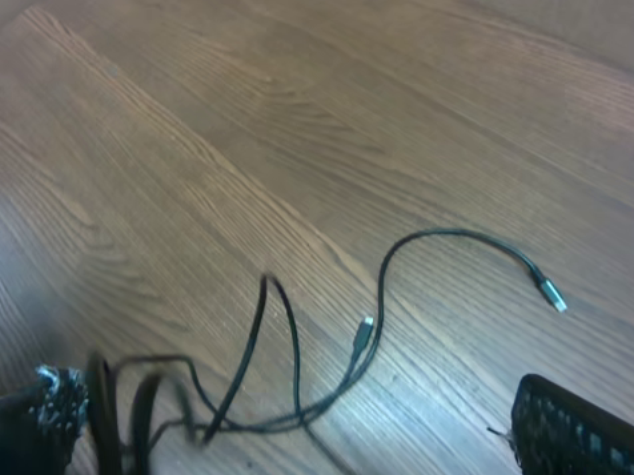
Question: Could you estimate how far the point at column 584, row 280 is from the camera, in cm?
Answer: 39.8

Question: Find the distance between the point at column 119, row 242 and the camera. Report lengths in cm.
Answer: 48.3

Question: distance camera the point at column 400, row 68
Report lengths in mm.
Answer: 538

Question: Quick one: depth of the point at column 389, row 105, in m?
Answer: 0.515

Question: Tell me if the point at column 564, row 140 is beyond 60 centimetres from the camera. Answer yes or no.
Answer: No

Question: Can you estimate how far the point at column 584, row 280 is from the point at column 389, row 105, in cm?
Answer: 27.7

